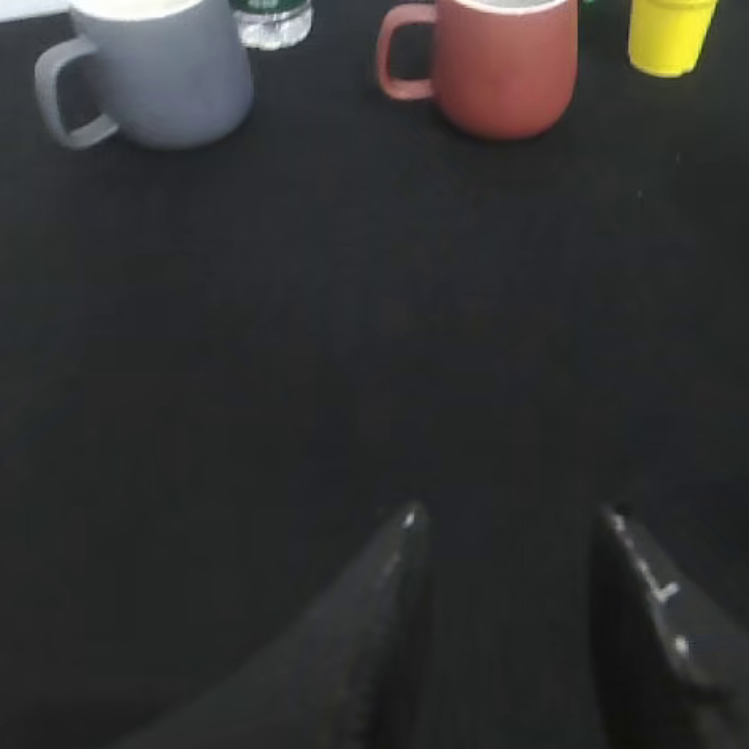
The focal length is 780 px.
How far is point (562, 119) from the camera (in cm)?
49.7
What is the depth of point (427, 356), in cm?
36.6
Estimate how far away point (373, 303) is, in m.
0.39
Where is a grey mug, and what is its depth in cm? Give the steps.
Location: (151, 72)
Edge pixels: (34, 75), (251, 75)
Apparent span = 251 − 34 = 217 px
Real span ≈ 11.5 cm
Distance from the camera = focal length × real span ÷ apparent span = 780 × 11.5 ÷ 217 = 41.3 cm
